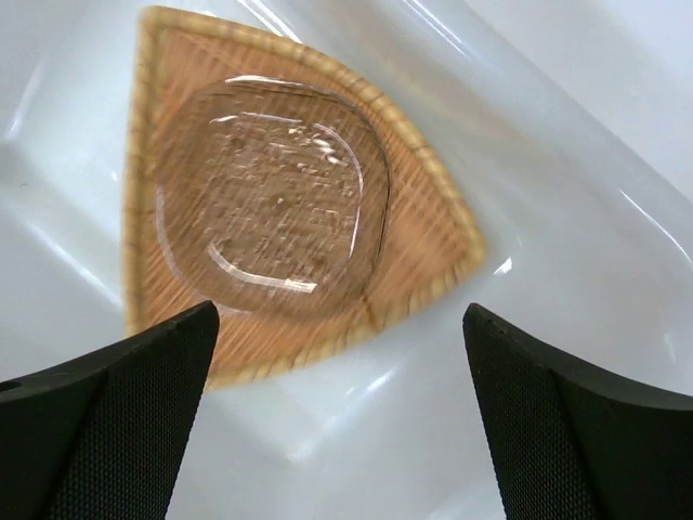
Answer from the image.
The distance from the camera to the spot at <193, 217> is 28 cm.
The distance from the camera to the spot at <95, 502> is 8 cm.
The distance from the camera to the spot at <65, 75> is 29 cm.
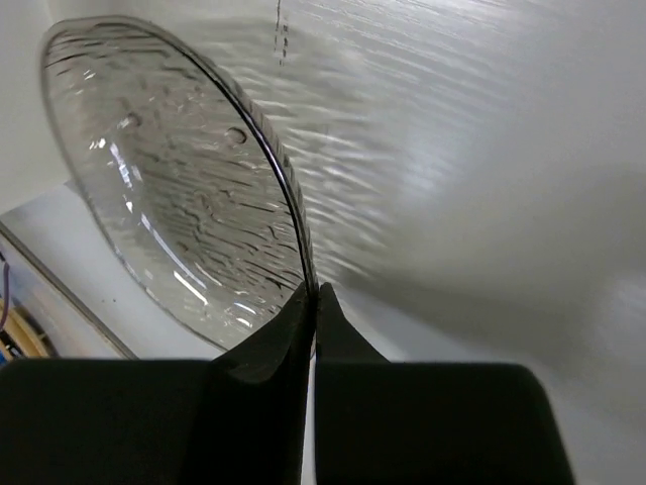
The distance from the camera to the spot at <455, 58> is 10 cm.
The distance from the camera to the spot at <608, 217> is 9 cm.
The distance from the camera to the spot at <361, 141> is 12 cm.
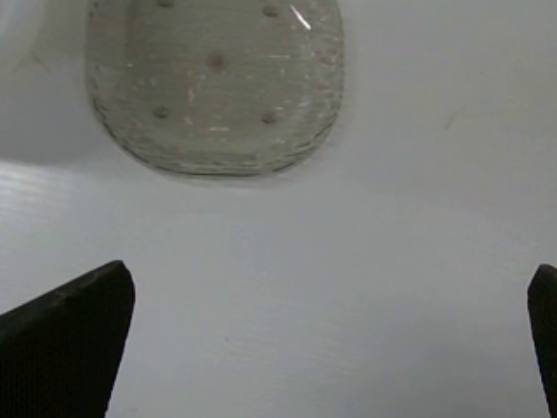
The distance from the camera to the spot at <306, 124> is 41 cm.
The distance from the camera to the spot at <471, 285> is 42 cm.
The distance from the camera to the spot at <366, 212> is 41 cm.
